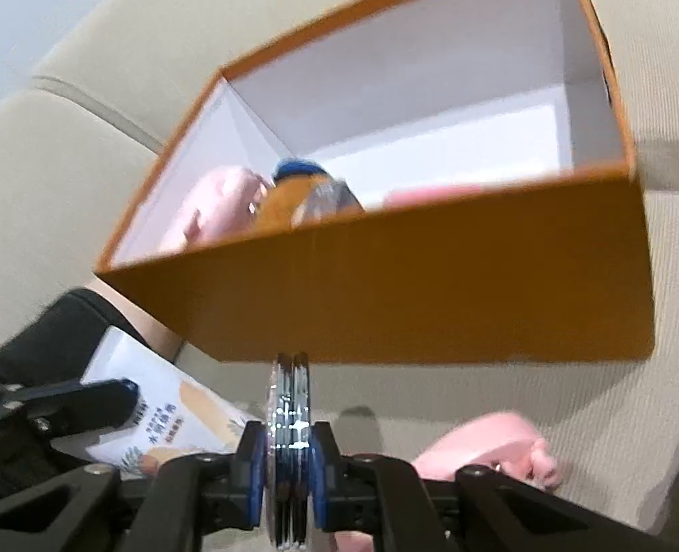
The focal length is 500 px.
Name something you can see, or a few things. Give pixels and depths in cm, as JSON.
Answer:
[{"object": "thin snack packet", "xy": [163, 419], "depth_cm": 18.7}]

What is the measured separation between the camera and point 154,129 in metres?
0.504

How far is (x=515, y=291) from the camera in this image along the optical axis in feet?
0.616

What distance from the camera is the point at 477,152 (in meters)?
0.327

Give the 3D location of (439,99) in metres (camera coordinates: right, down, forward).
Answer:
(0.079, -0.139, 0.367)

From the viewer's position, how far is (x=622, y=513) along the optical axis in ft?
0.531

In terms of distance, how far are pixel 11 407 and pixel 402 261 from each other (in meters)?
0.158

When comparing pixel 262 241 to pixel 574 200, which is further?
pixel 262 241

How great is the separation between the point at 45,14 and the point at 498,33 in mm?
681

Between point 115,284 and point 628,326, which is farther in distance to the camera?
point 115,284

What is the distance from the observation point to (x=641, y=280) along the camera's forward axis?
15.7cm

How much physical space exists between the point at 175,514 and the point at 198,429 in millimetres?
133

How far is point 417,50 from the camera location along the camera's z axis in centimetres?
33.3

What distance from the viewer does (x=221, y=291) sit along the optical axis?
261 mm

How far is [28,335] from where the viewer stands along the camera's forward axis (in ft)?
1.096

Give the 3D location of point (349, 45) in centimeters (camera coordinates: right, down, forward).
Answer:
(1.0, -17.4, 34.7)

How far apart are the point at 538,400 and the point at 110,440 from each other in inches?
7.43
